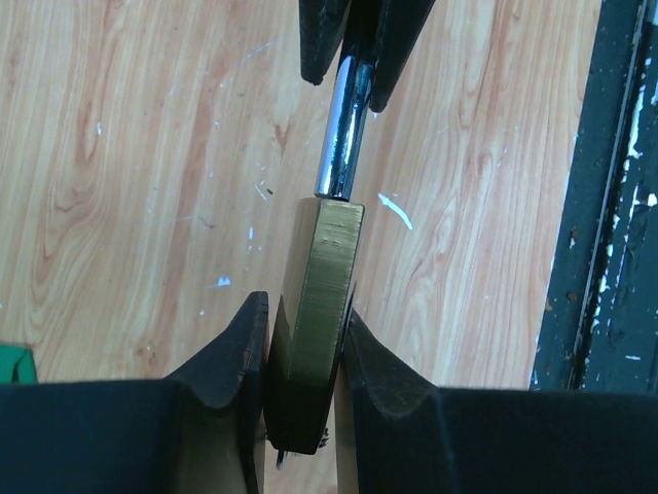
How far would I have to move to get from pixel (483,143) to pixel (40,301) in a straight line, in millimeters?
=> Close to 359mm.
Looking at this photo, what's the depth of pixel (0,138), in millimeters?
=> Roughly 354mm from the viewpoint.
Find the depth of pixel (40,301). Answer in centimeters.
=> Its depth is about 34.3cm.
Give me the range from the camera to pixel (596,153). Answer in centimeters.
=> I'd say 30.9cm.
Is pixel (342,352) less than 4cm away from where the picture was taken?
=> No.
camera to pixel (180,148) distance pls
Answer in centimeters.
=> Estimated at 33.7cm.
